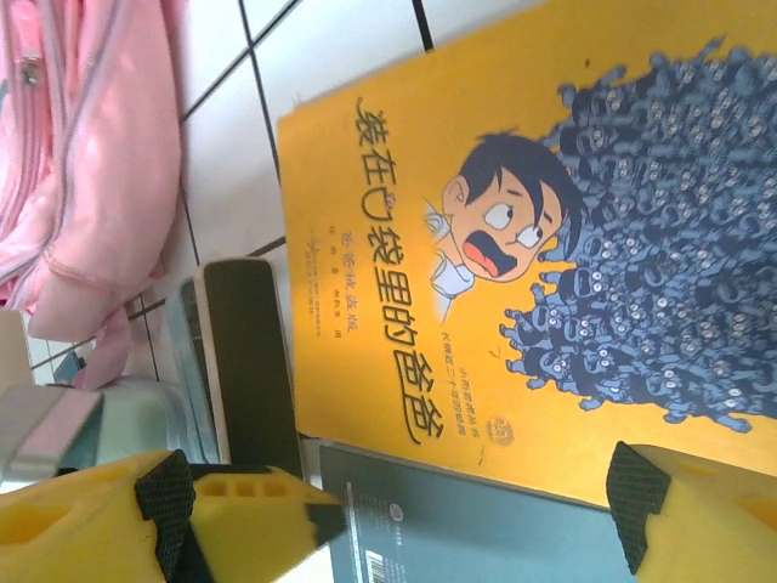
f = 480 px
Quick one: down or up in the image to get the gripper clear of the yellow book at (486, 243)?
down

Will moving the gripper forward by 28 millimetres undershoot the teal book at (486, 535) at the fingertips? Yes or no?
Yes

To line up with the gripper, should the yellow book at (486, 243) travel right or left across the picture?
left

